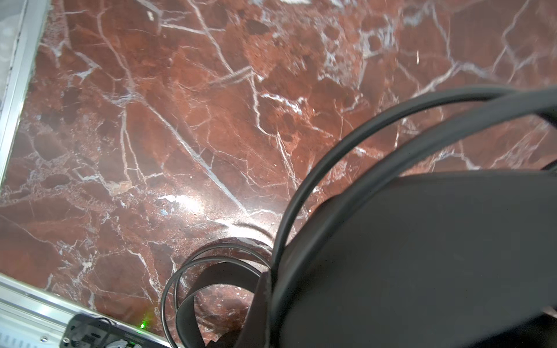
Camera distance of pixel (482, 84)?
Approximately 25.7 centimeters.
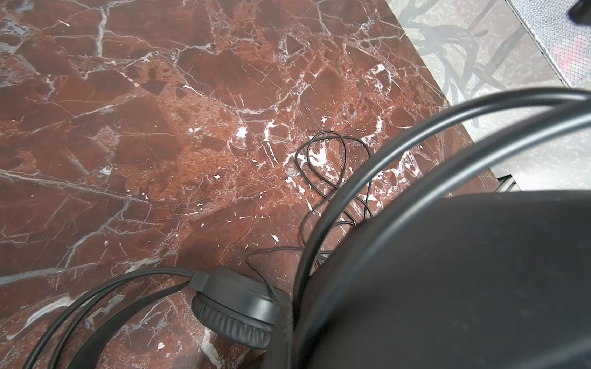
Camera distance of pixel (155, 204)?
Approximately 29.4 centimeters.
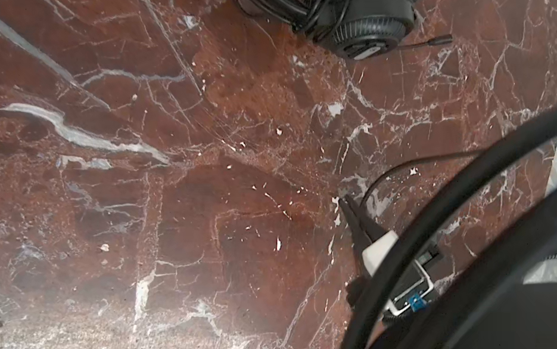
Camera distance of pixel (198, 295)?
Approximately 40.4 centimeters.
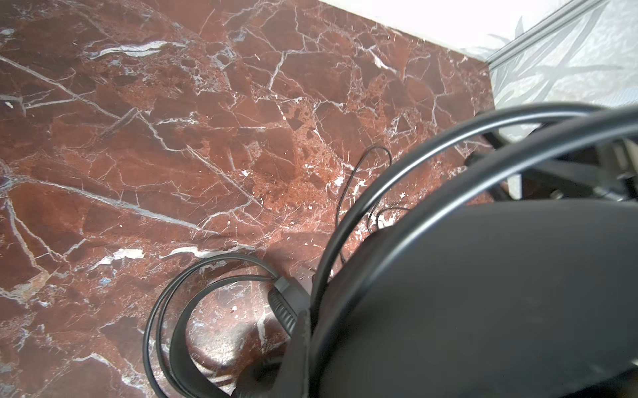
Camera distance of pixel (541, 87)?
Approximately 63.8 centimeters.
